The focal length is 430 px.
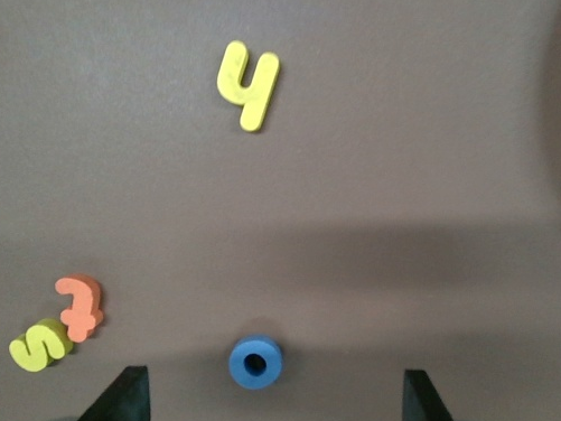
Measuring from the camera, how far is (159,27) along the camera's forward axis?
0.641ft

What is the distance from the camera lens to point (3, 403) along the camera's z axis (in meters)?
0.222

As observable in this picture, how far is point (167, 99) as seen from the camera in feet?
0.653

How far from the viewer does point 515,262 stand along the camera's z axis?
0.197 meters

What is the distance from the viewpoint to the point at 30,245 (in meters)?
0.211

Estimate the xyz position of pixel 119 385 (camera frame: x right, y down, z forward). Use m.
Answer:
(-0.049, 0.054, 0.135)

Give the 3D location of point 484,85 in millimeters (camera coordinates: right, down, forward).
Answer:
(91, -56, 189)

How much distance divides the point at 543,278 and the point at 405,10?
0.139 m

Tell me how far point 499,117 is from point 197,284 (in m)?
0.160

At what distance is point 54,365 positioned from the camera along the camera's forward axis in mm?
218

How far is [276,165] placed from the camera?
20.0cm

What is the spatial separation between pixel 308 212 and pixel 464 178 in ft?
0.241

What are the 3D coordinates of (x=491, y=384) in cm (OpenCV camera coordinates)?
(10.4, 8.7, 20.6)

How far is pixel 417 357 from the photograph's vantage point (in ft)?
0.677

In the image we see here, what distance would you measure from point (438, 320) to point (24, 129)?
0.213 meters

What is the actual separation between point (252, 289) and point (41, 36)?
147 millimetres

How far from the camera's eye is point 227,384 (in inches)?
8.42
